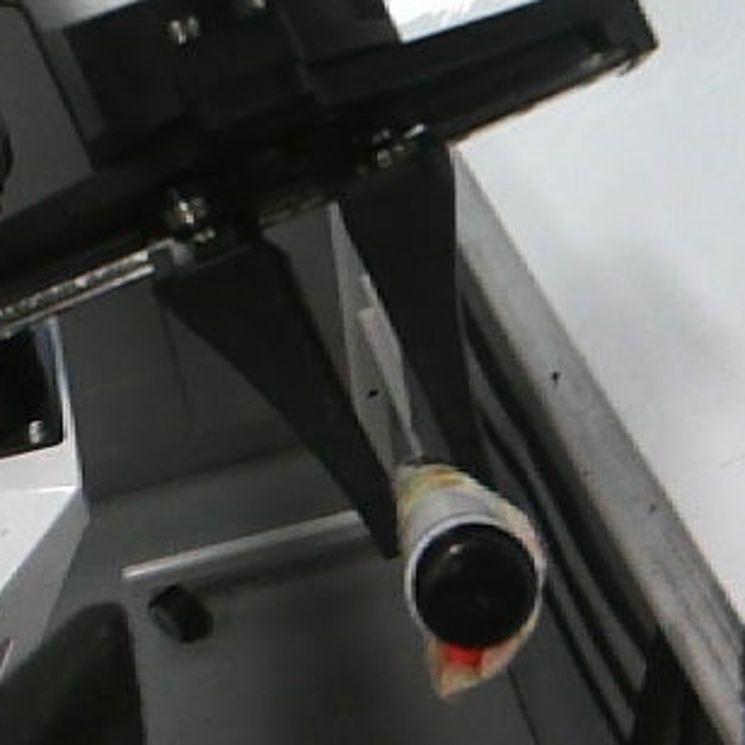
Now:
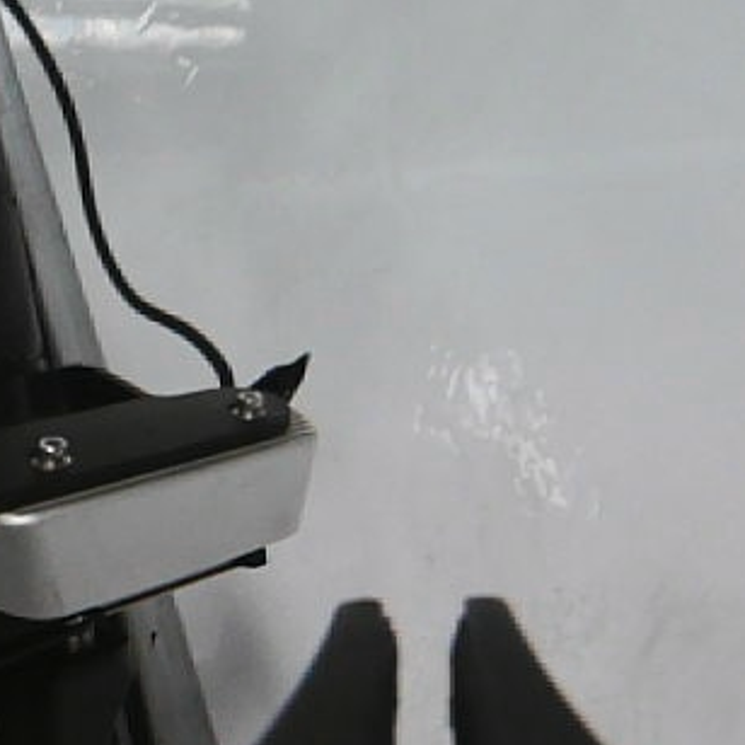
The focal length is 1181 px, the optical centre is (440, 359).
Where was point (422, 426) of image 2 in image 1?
out of view
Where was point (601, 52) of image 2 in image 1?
out of view
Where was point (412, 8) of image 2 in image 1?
out of view
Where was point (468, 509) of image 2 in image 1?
out of view
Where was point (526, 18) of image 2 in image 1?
out of view
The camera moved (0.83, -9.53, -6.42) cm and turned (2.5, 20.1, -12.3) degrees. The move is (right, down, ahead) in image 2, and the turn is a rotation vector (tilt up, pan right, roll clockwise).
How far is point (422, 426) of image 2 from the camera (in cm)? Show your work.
In image 1: out of view, so can't triangulate
Estimated depth ≈ 43.5 cm
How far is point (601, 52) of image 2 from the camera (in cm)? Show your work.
In image 1: out of view, so can't triangulate
Estimated depth ≈ 47.9 cm
